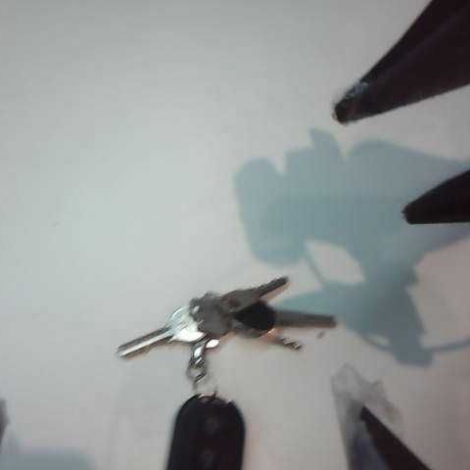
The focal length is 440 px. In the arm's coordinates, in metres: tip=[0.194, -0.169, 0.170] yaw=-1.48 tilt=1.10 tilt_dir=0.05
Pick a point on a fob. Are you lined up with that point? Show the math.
Fob: at (206, 439)
Where the gripper would land, going straight down: below the picture
Offset right in the picture ≈ 0.019 m
Offset up in the picture ≈ 0.016 m
Picture right, in the arm's axes = (cos(yaw), sin(yaw)) = (cos(-1.48), sin(-1.48)) = (0.091, -0.996)
Picture up, in the arm's axes = (-sin(yaw), cos(yaw)) = (0.996, 0.091)
Move = offset right × picture right + offset up × picture up = 0.019 × (0.091, -0.996) + 0.016 × (0.996, 0.091) = (0.018, -0.017) m
Goal = tip + move = (0.194, -0.169) + (0.018, -0.017) = (0.212, -0.186) m
Length of the move = √(0.018² + (-0.017)²) = 0.025 m
Lined up (within 0.02 m)? 0.025 ≥ 0.02, so no
